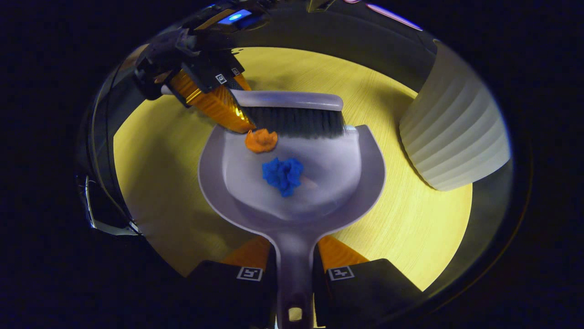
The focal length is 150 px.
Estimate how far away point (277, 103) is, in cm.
13.6
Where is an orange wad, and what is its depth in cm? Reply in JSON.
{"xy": [261, 140], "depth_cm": 16.3}
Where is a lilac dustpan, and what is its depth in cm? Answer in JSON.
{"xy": [320, 183], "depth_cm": 15.9}
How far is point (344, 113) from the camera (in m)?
0.208
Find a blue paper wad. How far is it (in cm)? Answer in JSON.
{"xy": [283, 175], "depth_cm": 15.7}
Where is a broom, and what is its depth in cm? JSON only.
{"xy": [292, 109], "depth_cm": 15.6}
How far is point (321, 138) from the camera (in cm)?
17.5
